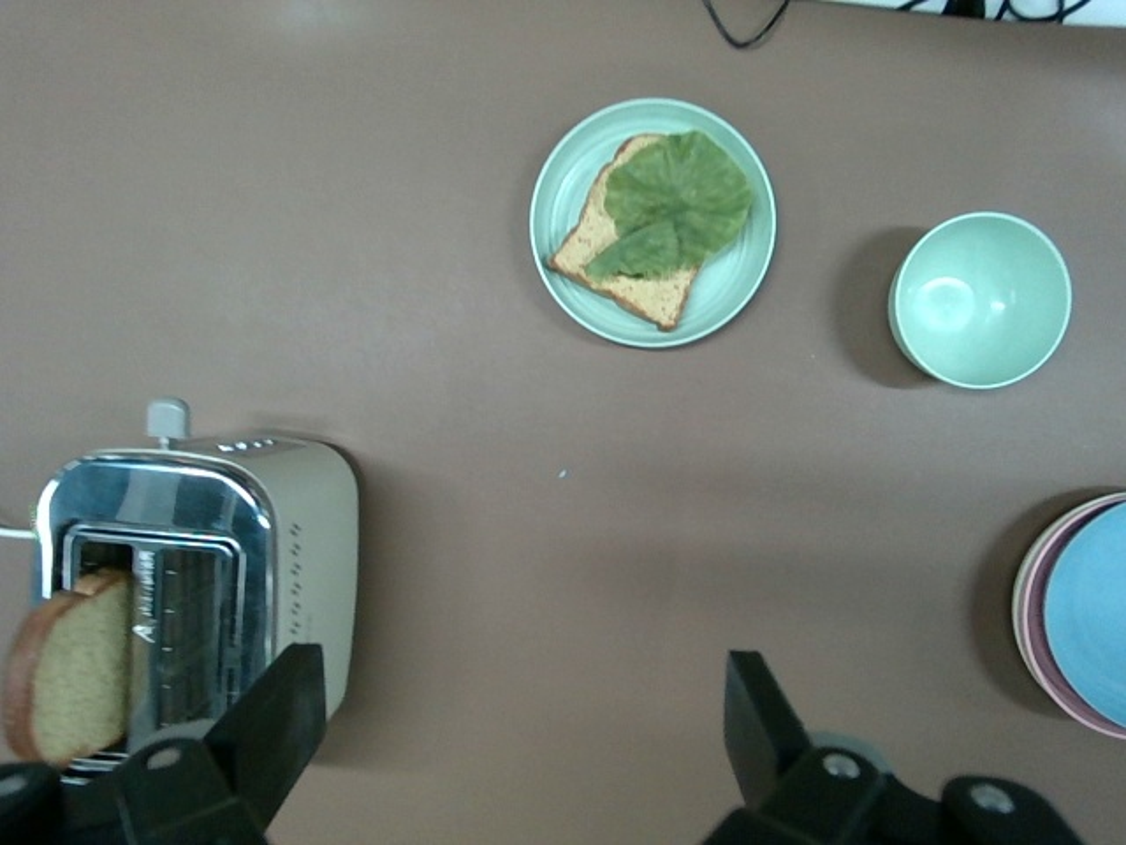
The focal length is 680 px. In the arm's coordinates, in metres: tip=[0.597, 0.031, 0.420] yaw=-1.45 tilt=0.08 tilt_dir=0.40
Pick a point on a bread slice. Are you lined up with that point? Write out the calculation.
Bread slice: at (67, 659)
Spot straight below the gripper: (568, 495)
Error right in the image ≈ -0.285 m
Error up in the image ≈ -0.067 m
Image right, in the arm's axes = (cos(yaw), sin(yaw)) = (cos(-1.45), sin(-1.45)) = (0.121, -0.993)
Image up, in the arm's axes = (-sin(yaw), cos(yaw)) = (0.993, 0.121)
Move = error right × image right + error up × image up = -0.285 × (0.121, -0.993) + (-0.067) × (0.993, 0.121) = (-0.101, 0.275) m
Goal = tip + move = (0.597, 0.031) + (-0.101, 0.275) = (0.496, 0.306) m
Distance to move = √((-0.101)² + 0.275²) = 0.293 m
Lined up (within 0.02 m)? 0.293 ≥ 0.02, so no
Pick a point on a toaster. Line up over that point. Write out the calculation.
Toaster: at (233, 532)
Spot straight below the gripper: (568, 495)
Error right in the image ≈ -0.198 m
Error up in the image ≈ 0.001 m
Image right, in the arm's axes = (cos(yaw), sin(yaw)) = (cos(-1.45), sin(-1.45)) = (0.121, -0.993)
Image up, in the arm's axes = (-sin(yaw), cos(yaw)) = (0.993, 0.121)
Move = error right × image right + error up × image up = -0.198 × (0.121, -0.993) + 0.001 × (0.993, 0.121) = (-0.023, 0.197) m
Goal = tip + move = (0.597, 0.031) + (-0.023, 0.197) = (0.574, 0.228) m
Distance to move = √((-0.023)² + 0.197²) = 0.198 m
Lined up before the move (within 0.02 m)? 0.198 ≥ 0.02, so no
